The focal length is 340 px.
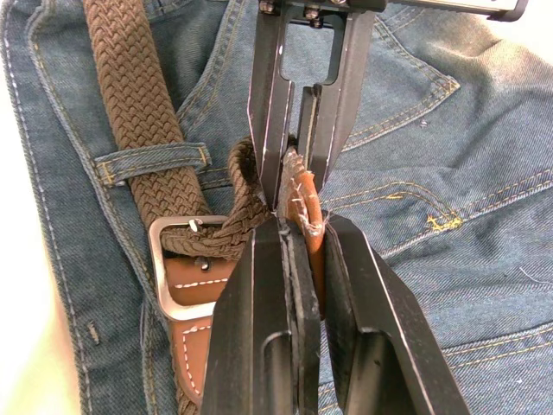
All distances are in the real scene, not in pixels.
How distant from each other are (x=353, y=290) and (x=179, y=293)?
8.1 cm

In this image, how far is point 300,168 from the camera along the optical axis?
88 mm

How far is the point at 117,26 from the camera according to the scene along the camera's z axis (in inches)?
6.77

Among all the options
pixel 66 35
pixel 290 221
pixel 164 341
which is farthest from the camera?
pixel 66 35

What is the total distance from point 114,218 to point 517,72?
0.257 metres

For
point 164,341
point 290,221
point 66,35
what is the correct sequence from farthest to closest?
point 66,35
point 164,341
point 290,221

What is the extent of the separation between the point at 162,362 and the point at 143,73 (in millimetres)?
135

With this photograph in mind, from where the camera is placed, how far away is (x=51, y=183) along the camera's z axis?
14.7 cm

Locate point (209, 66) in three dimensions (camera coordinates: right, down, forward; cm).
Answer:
(-3.9, -8.0, 19.4)

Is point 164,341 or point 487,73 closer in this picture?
point 164,341

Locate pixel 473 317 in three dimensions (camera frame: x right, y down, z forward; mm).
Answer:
(92, 53, 156)

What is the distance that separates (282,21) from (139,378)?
0.450ft

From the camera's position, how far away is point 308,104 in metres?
0.121

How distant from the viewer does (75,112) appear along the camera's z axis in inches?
6.47

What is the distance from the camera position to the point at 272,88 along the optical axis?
118mm

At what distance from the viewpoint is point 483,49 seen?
23.6cm

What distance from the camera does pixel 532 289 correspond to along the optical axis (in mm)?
166

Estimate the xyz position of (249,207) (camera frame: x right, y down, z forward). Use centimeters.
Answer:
(-1.1, 0.1, 13.1)

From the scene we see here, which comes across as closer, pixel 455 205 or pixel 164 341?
pixel 164 341

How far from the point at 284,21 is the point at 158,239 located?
0.304ft

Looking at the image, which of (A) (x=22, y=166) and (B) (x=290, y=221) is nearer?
(B) (x=290, y=221)

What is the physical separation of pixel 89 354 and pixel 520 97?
0.271 meters

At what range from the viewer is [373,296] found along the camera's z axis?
6.3 cm
